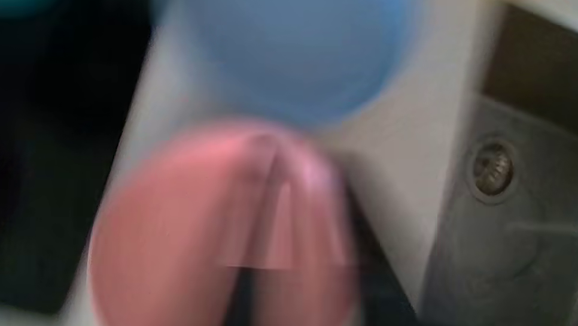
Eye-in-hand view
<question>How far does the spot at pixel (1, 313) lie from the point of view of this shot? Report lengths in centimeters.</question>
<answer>The camera is 26.2 centimeters from the spot at pixel (1, 313).</answer>
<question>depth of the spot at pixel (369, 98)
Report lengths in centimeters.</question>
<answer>I'd say 34.9 centimeters.</answer>
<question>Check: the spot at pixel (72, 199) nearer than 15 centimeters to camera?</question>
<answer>no</answer>
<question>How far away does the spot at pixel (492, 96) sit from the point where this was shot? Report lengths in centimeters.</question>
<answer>Looks like 66.8 centimeters.</answer>
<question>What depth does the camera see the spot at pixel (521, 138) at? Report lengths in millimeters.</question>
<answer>Roughly 677 millimeters.</answer>
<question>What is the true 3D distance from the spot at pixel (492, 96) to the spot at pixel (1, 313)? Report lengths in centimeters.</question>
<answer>Best guess: 71.5 centimeters.</answer>
